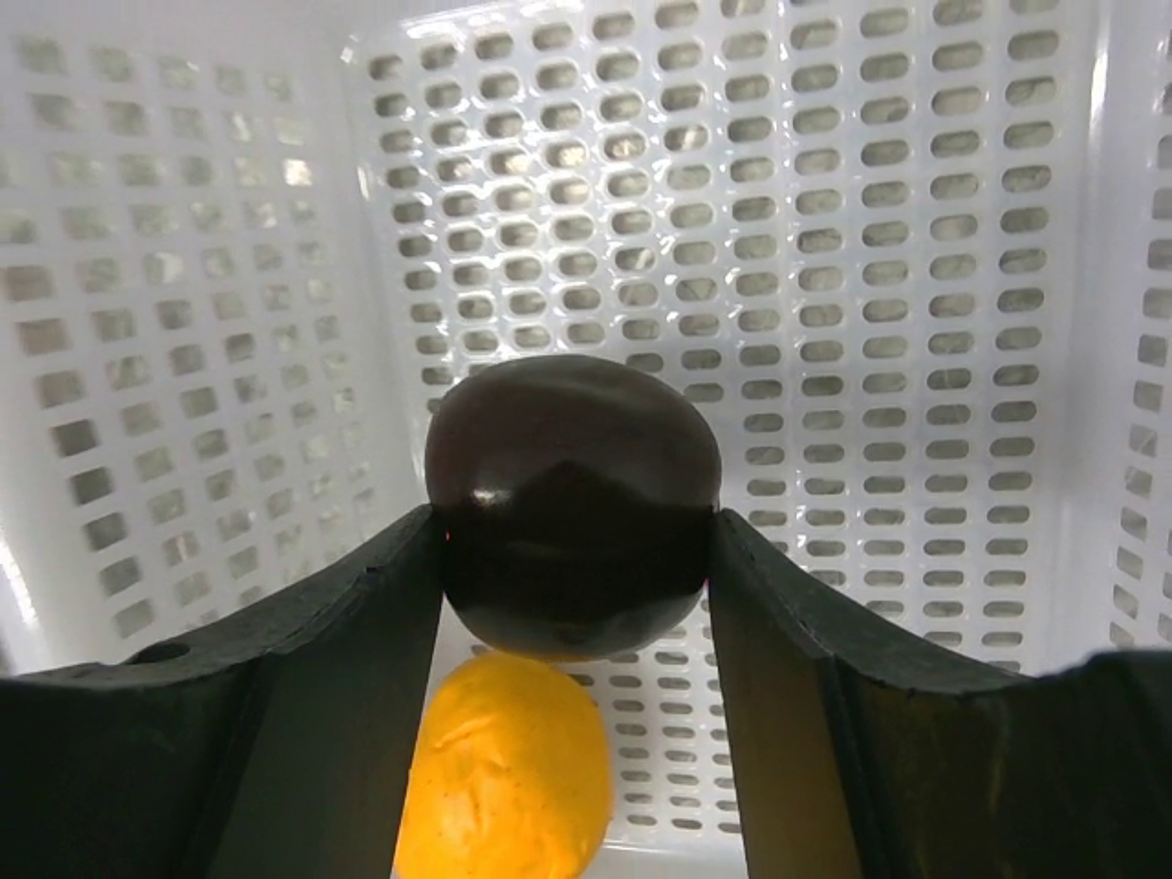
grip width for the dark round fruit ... 53mm
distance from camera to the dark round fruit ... 127mm
